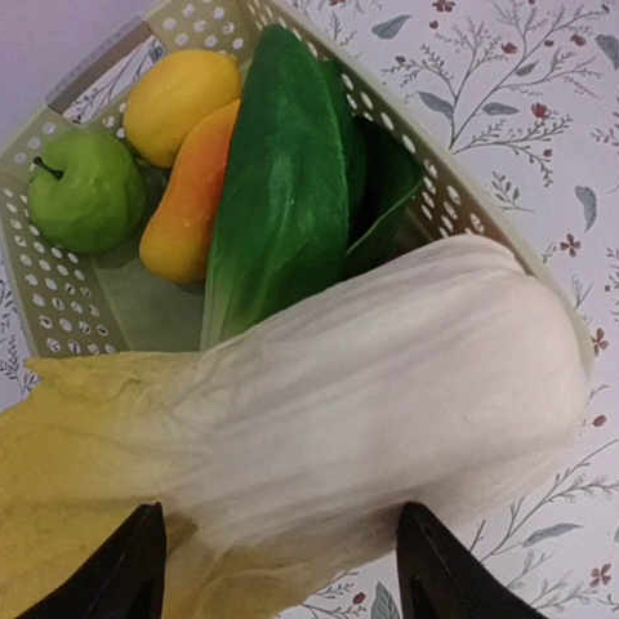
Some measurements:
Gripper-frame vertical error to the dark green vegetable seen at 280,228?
Up: 1.7 in
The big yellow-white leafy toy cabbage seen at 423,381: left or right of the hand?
Right
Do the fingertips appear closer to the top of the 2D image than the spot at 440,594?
Yes
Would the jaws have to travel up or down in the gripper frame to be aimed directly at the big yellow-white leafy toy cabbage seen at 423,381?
Up
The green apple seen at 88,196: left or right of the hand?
Left
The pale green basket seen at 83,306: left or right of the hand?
Left
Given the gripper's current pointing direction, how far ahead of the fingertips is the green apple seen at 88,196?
6.7 in
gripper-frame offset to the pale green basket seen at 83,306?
Left: 4.9 in / down: 0.9 in / forward: 6.6 in
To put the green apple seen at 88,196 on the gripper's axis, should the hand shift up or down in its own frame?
Up
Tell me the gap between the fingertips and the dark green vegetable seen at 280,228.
4.2 in
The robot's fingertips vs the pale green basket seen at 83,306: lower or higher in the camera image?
Lower
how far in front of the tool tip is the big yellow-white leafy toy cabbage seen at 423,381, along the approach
0.3 in
